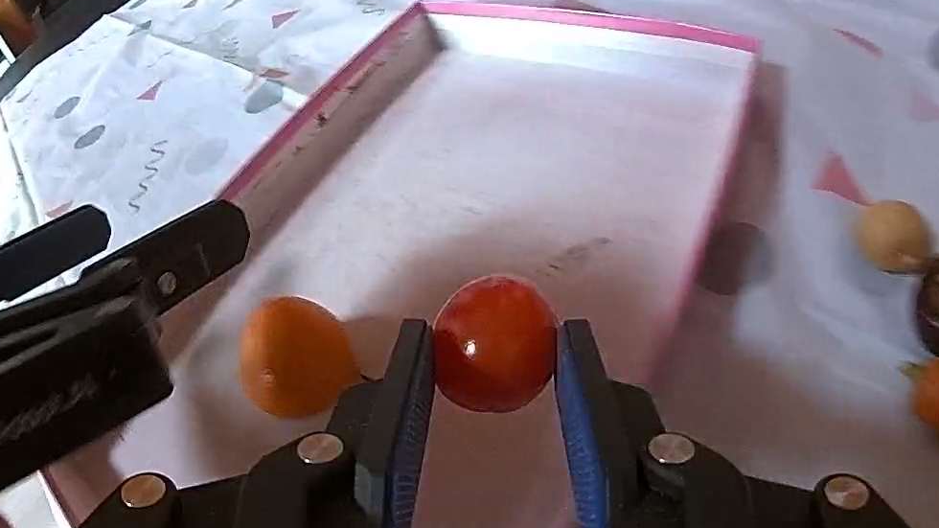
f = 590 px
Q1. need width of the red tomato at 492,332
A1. 2.4 cm

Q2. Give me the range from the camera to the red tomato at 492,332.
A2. 11.2 cm

